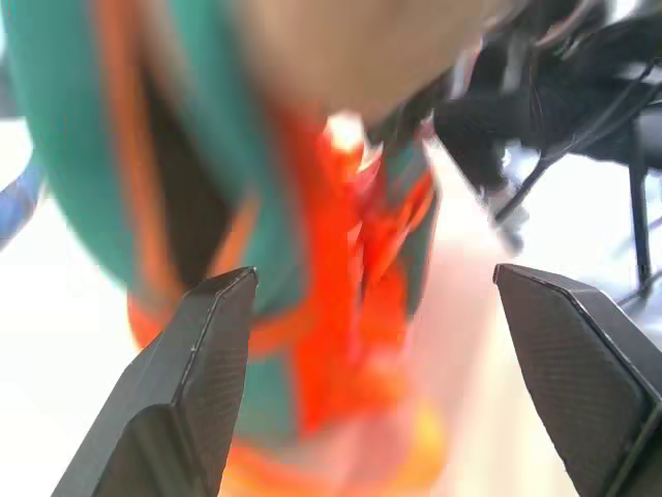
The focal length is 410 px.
The point at 574,380 is how far from the camera (centimeters)? A rough figure will do. Leave out the unit. 7
Tell me the distance from the viewpoint to the point at 224,303. (in centimeters) A rough figure will do. Leave out the unit. 8
What's the camera depth reading for the point at 601,378 (centimeters)? A rough figure will do. Leave out the unit. 6
Let me know the depth of the point at 611,425. (in centimeters) A rough figure will do. Leave out the unit. 6
How long would a straight line from the point at 601,378 to the point at 631,323 be (centimeters)? A rough figure will do. Leave out the unit. 1
